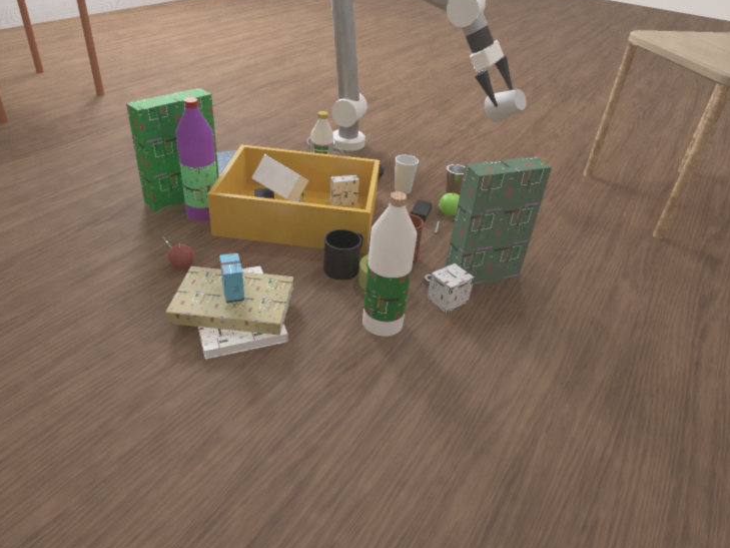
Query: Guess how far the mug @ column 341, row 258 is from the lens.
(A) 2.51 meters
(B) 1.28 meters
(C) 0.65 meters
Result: (B) 1.28 meters
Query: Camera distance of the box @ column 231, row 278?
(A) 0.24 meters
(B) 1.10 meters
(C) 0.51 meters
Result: (B) 1.10 meters
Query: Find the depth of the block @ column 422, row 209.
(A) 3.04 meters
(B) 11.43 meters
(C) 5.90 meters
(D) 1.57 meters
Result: (D) 1.57 meters
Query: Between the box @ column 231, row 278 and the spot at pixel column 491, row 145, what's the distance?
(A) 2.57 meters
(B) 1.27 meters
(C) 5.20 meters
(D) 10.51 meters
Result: (B) 1.27 meters
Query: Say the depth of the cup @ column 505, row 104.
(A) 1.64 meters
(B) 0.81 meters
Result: (A) 1.64 meters
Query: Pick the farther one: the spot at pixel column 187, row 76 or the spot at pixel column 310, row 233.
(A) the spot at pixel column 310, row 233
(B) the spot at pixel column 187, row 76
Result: (B) the spot at pixel column 187, row 76
